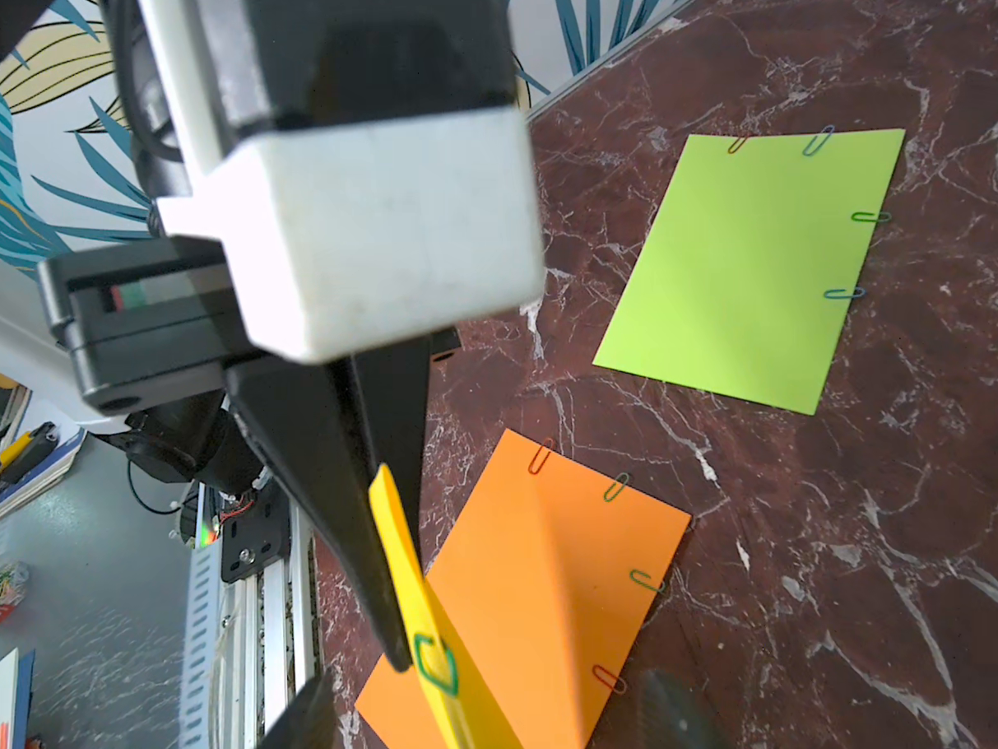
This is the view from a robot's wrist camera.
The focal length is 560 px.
- Which way, right or left, should the view swing so the shot moves off the green paperclip and onto the lime green document?
- Right.
- If you scatter-plot the objects' pixel coordinates on matplotlib's default y-up axes without inverting them, which of the lime green document or the green paperclip is plotted higher?
- The green paperclip.
- Between the claim that the green paperclip is further left than the lime green document and the claim that the lime green document is further left than the green paperclip, which is correct, the second claim or the first claim?
- The first claim.
- Does the green paperclip fail to be farther from the camera than the lime green document?
- Yes.
